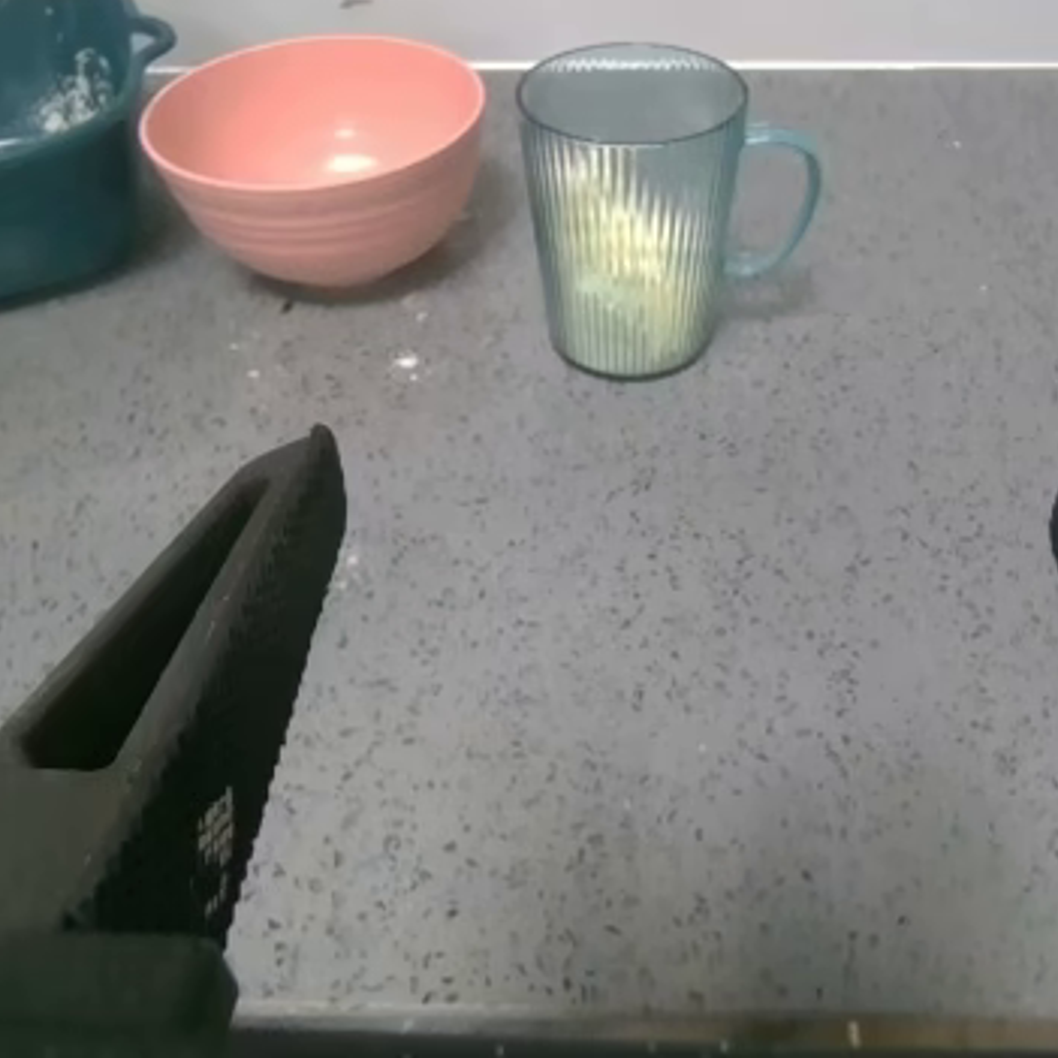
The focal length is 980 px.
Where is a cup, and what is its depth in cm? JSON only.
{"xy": [637, 206], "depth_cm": 34.8}
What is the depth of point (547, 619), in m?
0.326
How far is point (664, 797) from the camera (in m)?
0.283
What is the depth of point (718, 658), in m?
0.316
